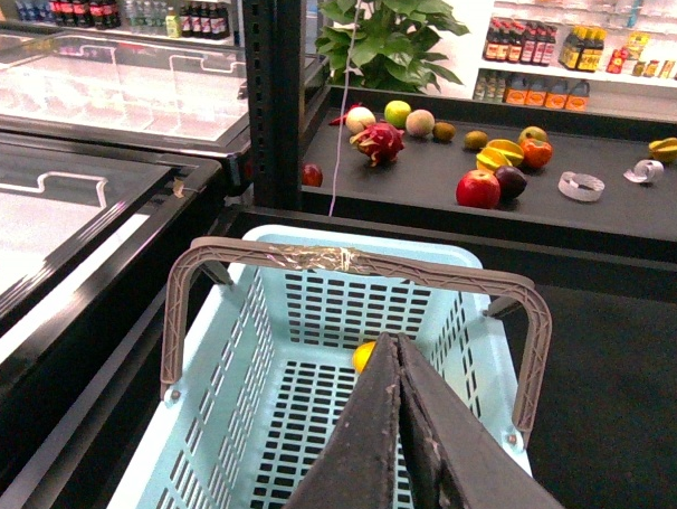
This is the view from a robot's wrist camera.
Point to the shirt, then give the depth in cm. I don't see any shirt in this image.
How far is the basket at (322, 311) from me, looking through this camera? Its depth is about 61.4 cm.
